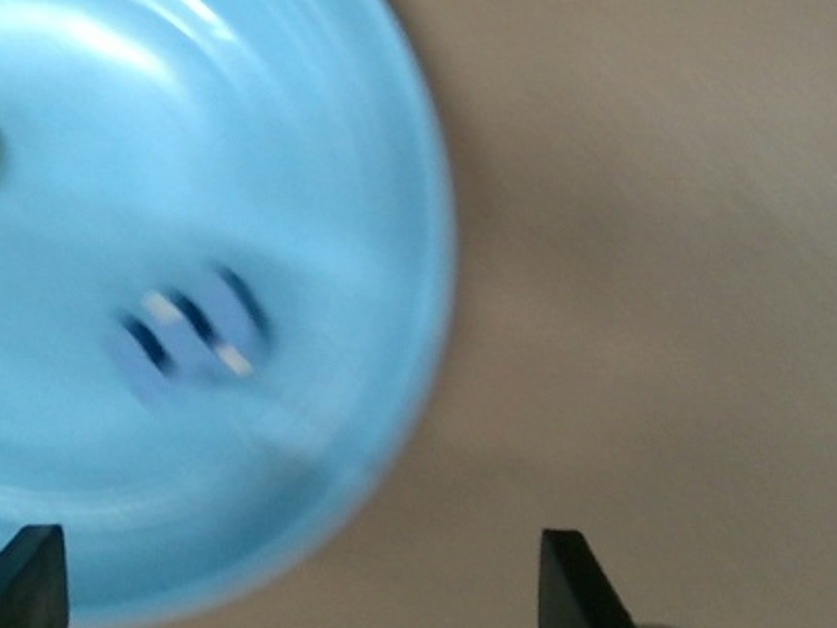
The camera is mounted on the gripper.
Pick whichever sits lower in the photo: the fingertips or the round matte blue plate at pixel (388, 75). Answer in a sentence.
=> In the photo, the fingertips appear lower than the round matte blue plate at pixel (388, 75).
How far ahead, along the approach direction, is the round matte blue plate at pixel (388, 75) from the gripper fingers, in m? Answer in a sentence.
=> Projected onto the approach axis, the distance from the fingertips to the round matte blue plate at pixel (388, 75) comes to 0.015 metres.
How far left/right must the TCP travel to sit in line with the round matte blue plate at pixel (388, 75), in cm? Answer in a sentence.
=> The side offset from the fingertips to the round matte blue plate at pixel (388, 75) works out to 1.8 centimetres right.
